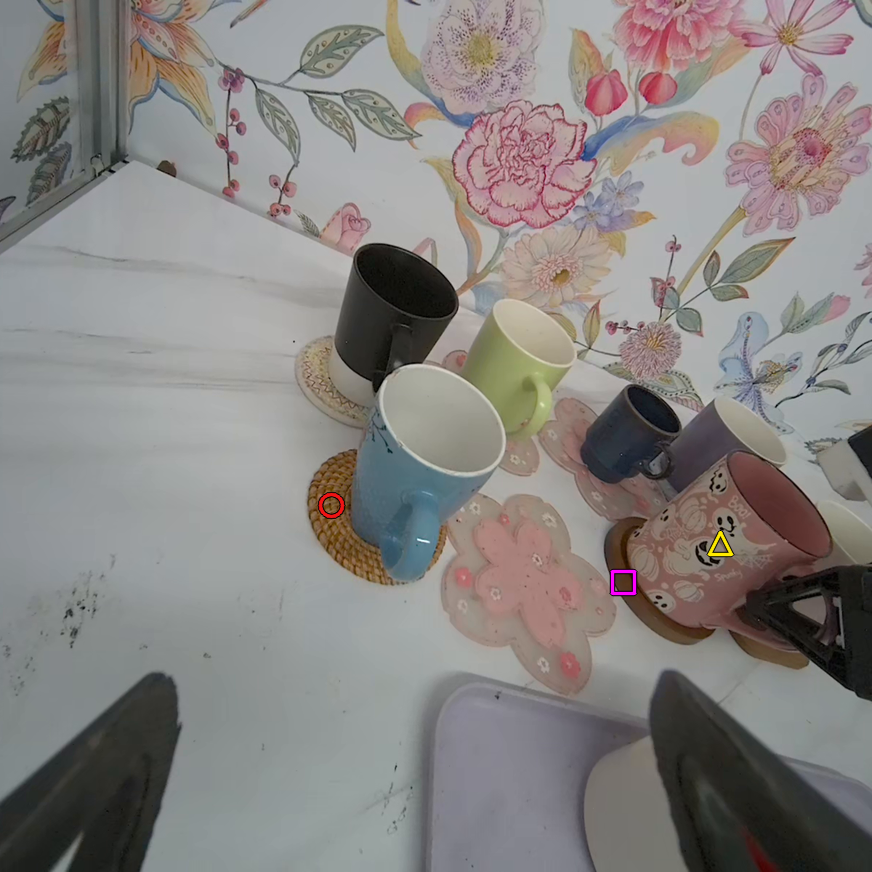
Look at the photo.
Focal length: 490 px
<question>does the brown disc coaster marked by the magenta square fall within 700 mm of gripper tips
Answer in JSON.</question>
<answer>{"answer": true}</answer>
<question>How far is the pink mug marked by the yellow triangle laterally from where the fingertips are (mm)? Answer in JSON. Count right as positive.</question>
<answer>{"right_mm": 224}</answer>
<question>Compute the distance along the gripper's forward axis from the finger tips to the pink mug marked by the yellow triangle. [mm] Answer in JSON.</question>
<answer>{"answer_mm": 215}</answer>
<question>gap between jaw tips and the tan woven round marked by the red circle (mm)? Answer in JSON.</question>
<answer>{"answer_mm": 258}</answer>
